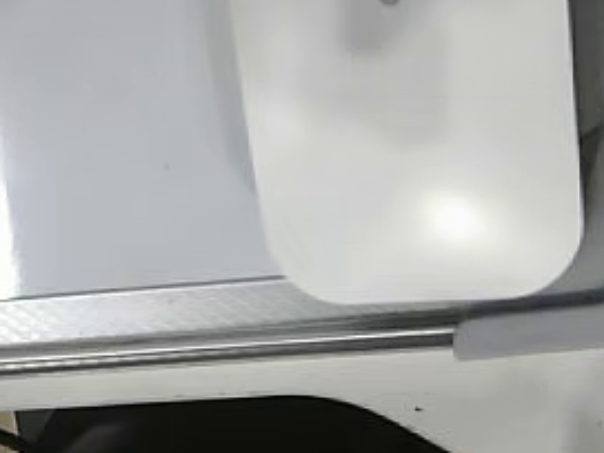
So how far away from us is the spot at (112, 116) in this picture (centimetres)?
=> Approximately 24.3 cm.
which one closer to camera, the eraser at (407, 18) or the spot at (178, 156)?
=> The eraser at (407, 18).
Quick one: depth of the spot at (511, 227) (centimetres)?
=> 19.4 cm from the camera.
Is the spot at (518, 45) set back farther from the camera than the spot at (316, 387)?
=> no
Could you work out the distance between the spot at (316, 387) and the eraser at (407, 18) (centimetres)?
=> My estimate is 9.3 cm.
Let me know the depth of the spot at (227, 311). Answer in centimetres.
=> Depth: 24.2 cm.
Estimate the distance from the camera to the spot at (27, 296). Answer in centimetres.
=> Roughly 25.6 cm.
